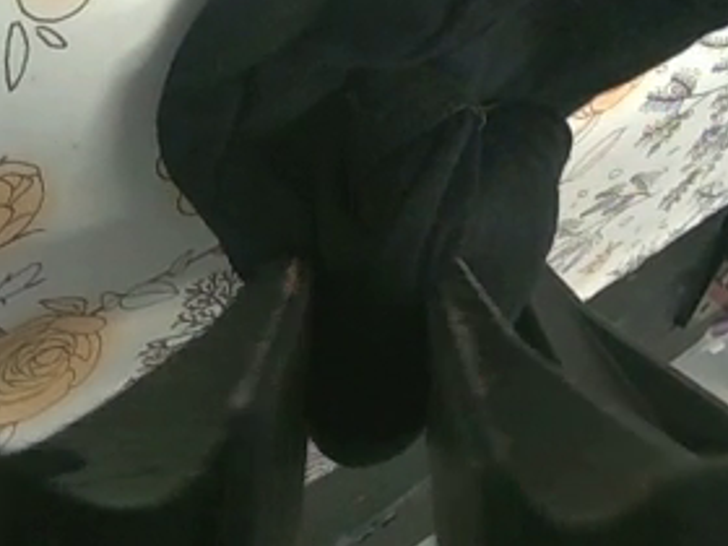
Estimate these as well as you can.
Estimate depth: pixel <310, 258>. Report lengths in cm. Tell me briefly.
Seen from the camera, pixel <310, 258> lies at a depth of 14.4 cm.
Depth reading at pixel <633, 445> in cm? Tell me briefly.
The camera sees pixel <633, 445> at a depth of 8.0 cm.
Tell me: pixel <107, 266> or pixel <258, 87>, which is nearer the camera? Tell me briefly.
The nearer to the camera, of pixel <107, 266> and pixel <258, 87>, is pixel <258, 87>.
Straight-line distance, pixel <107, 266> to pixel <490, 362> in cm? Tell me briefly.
The real-world distance between pixel <107, 266> and pixel <490, 362> is approximately 8.2 cm.
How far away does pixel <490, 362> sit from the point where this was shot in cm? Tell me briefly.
From the viewpoint of this photo, pixel <490, 362> is 10.1 cm away.
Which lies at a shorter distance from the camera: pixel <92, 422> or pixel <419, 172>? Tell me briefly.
Looking at pixel <92, 422> and pixel <419, 172>, the camera sits closer to pixel <92, 422>.
